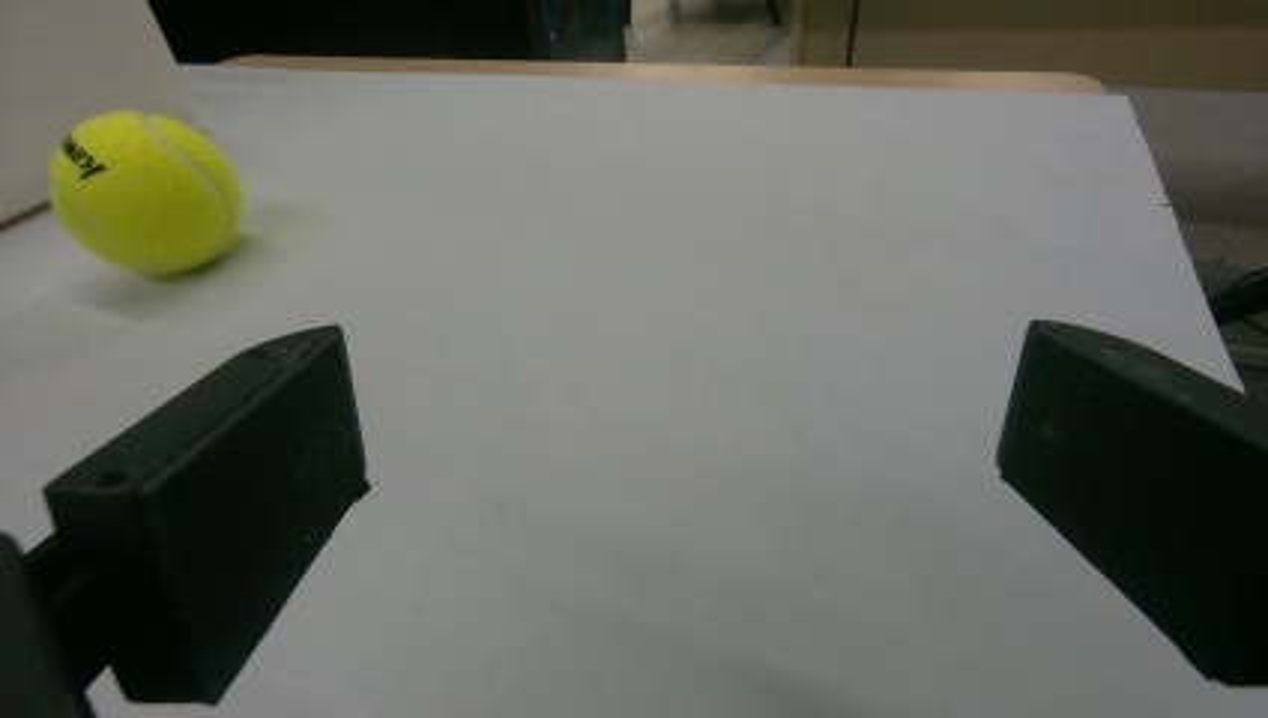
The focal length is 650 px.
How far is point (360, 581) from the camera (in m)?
0.16
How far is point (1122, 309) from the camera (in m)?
0.20
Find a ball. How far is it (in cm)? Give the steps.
Location: (145, 189)
Endpoints: (146, 115), (146, 273)
Apparent size = 273 − 115 = 158 px
Physical size ≈ 6.4 cm
Depth = focal length × physical size / apparent size = 650 × 6.4 / 158 = 26.3 cm
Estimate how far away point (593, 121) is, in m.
0.38
